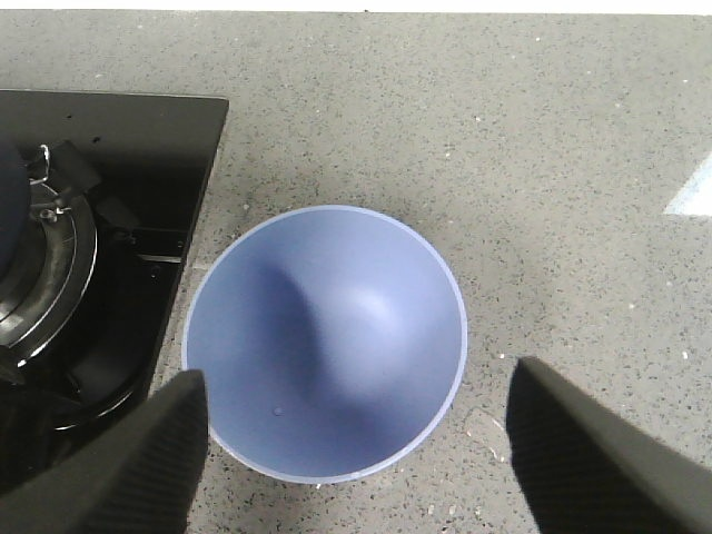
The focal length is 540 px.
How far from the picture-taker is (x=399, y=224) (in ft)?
1.004

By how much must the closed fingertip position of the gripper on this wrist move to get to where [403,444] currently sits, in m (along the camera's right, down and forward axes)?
(0.020, 0.057, 0.139)

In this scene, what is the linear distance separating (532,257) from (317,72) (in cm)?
23.5

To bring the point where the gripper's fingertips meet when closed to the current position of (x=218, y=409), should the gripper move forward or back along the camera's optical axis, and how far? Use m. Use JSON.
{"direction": "forward", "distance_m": 0.172}

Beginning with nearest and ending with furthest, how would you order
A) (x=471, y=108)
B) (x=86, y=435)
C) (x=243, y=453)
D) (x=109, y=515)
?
(x=109, y=515) → (x=243, y=453) → (x=86, y=435) → (x=471, y=108)

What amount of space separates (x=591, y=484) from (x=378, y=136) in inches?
14.43

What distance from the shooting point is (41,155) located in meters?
0.361

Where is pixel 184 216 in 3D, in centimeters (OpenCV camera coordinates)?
(-13.0, -2.9, 40.3)

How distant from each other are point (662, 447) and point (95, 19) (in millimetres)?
578

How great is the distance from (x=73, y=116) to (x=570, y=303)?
1.352 ft

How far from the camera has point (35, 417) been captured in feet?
1.136

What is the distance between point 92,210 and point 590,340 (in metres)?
0.360

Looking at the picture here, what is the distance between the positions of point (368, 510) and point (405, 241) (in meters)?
0.153

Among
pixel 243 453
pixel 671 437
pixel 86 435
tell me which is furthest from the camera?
pixel 86 435

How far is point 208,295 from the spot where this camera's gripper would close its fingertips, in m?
0.209

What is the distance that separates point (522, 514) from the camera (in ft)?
0.994

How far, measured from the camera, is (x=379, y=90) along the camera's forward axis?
1.463ft

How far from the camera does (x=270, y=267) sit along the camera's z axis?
13.09 inches

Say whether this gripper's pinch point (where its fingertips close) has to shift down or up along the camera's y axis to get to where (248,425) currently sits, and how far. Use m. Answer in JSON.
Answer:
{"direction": "down", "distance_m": 0.061}

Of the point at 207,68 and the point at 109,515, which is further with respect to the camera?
the point at 207,68

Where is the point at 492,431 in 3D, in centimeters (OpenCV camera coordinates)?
(7.8, 10.4, 32.3)

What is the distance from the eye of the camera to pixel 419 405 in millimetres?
283

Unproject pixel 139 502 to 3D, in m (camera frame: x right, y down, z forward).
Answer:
(-0.033, 0.037, 0.083)

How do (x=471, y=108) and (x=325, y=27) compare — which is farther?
(x=325, y=27)

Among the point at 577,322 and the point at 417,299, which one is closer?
the point at 417,299

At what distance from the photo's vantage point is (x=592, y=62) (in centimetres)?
43.9

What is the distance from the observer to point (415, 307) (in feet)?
1.046
